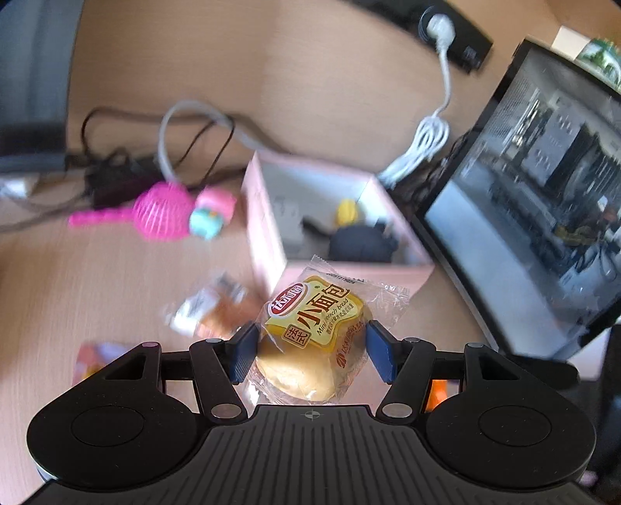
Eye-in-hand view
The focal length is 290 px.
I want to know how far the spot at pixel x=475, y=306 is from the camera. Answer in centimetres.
40.3

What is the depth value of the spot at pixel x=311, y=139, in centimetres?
41.6

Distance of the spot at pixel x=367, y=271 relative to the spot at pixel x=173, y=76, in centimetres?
32.7

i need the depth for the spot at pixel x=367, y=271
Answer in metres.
0.302

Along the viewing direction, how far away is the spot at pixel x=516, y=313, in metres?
0.347

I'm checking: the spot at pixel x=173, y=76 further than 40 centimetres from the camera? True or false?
False

